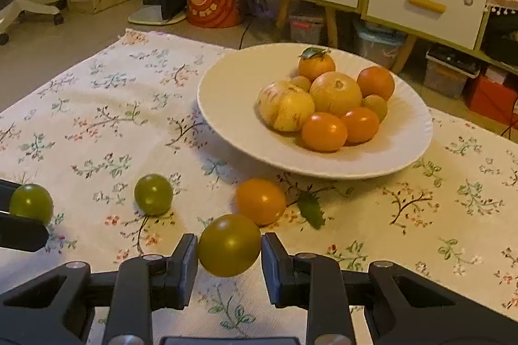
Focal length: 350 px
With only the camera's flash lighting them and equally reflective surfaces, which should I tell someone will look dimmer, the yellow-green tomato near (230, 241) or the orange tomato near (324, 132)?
The orange tomato.
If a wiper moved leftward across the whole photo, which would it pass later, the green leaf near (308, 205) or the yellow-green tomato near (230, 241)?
The yellow-green tomato.
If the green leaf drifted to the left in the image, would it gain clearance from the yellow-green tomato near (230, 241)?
No.
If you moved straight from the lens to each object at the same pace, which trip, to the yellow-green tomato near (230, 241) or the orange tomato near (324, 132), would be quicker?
The yellow-green tomato.
